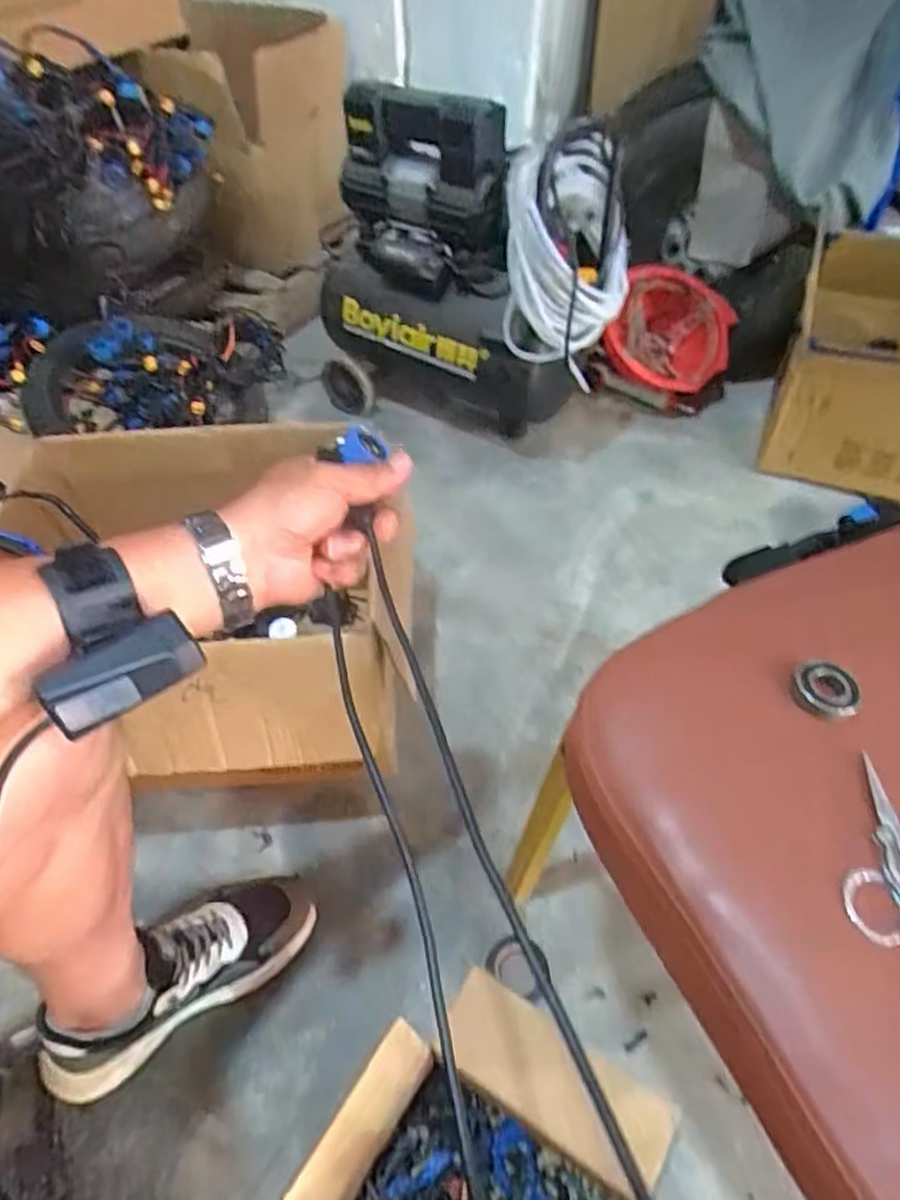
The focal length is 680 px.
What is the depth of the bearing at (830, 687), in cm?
36.9
